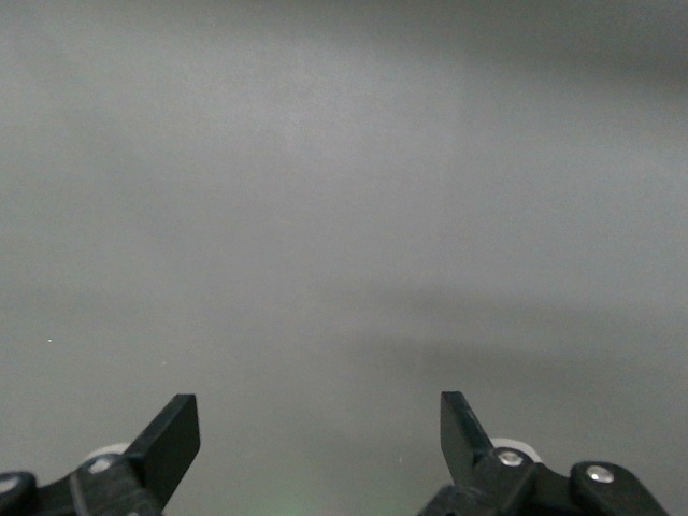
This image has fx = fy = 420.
Query: Depth reading at the spot at [188, 456]?
A: 14 cm
B: 10 cm
C: 7 cm
Result: A
Query: camera distance: the spot at [485, 500] less than the spot at [656, 210]?
A: No
B: Yes
Result: B
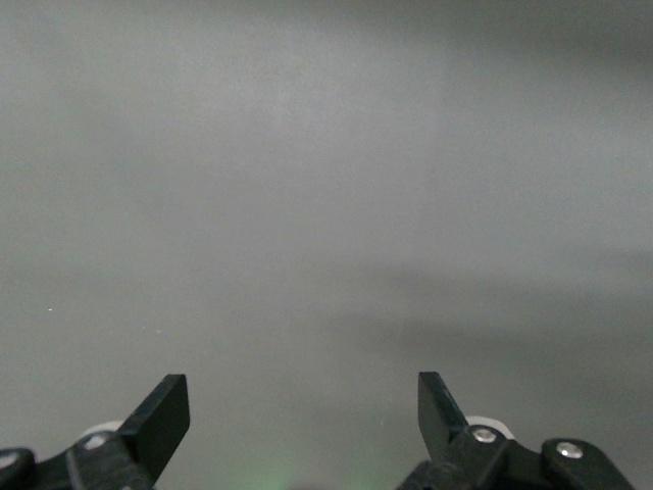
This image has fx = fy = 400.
Query: Depth reading at the spot at [628, 82]?
A: 50 cm
B: 28 cm
Result: A
Query: camera distance: the spot at [13, 345] less than the spot at [511, 184]?
A: Yes
B: No
Result: B
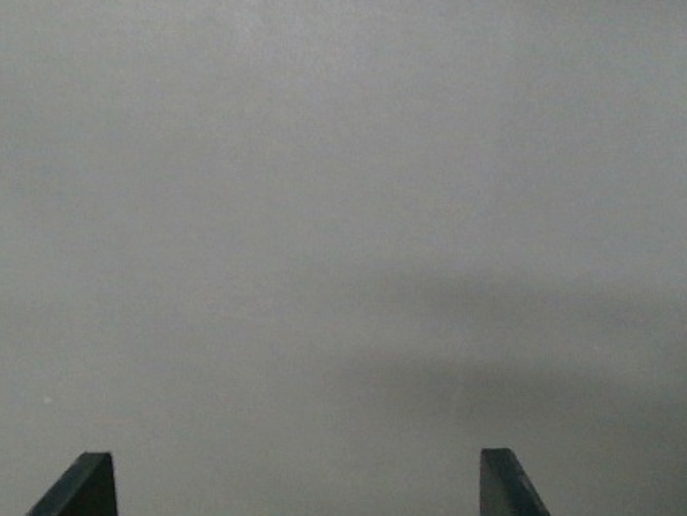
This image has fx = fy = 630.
Query: Depth reading at the spot at [86, 342]?
A: 532 cm
B: 254 cm
C: 121 cm
D: 58 cm
Result: D
